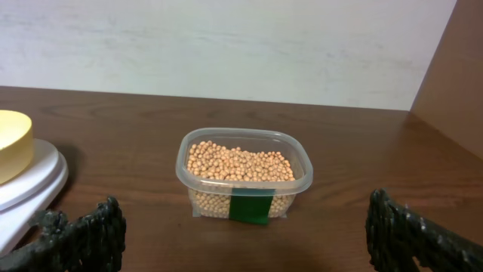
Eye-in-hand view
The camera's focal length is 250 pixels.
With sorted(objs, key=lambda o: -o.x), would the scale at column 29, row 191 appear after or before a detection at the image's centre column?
after

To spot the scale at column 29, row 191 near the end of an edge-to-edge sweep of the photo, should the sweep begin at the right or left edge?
right

